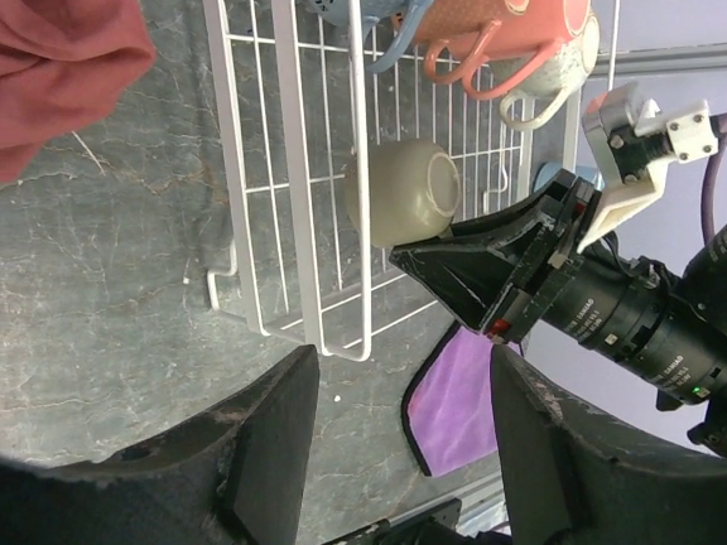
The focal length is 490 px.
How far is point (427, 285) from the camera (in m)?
0.332
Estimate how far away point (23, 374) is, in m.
0.254
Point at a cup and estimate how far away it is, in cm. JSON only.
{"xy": [563, 73], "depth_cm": 45.0}
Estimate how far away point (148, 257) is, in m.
0.296
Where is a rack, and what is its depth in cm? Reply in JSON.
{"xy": [317, 288], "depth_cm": 26.3}
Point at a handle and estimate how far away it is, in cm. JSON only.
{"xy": [473, 61], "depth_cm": 35.8}
